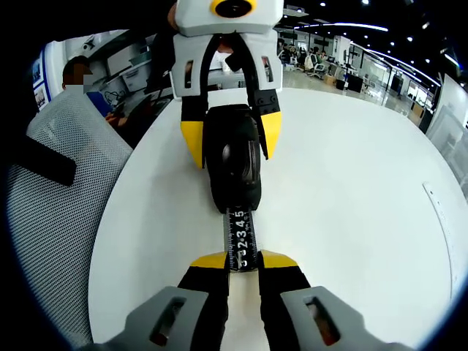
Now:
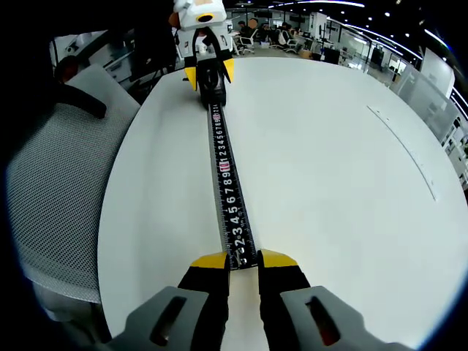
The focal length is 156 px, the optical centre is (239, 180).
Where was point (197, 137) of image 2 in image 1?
hidden
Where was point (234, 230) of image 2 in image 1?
moved
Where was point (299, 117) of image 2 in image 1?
[364, 242]
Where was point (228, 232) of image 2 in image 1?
moved
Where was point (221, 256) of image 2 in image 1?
on the gripper
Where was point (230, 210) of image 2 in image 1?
moved
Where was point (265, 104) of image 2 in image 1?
[320, 208]
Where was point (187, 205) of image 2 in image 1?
out of view
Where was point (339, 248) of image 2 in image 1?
out of view
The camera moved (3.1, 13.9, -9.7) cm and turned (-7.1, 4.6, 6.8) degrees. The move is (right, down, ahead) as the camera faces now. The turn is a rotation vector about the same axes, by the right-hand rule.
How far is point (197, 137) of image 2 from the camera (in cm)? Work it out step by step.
In image 1: hidden, so can't triangulate
Depth ≈ 21.3 cm
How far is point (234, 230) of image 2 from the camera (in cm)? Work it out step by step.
In image 1: it moved, so can't triangulate
Depth ≈ 12.6 cm
